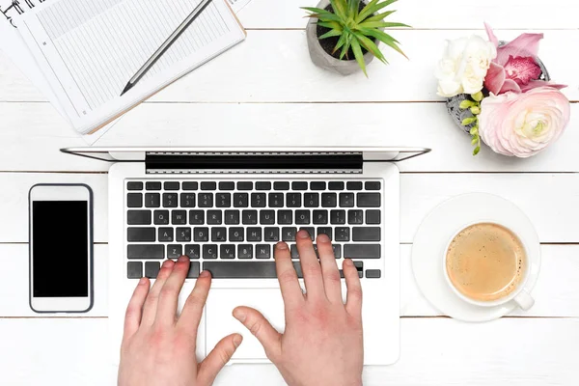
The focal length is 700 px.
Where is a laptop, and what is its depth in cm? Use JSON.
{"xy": [251, 225], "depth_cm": 75.4}
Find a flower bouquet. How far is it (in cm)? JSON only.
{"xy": [503, 94], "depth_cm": 71.7}
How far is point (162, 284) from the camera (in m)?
0.755
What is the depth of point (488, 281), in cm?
76.7
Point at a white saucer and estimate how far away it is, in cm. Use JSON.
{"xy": [447, 230], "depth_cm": 78.2}
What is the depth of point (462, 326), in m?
0.796
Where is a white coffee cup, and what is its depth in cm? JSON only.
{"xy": [513, 295], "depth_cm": 73.6}
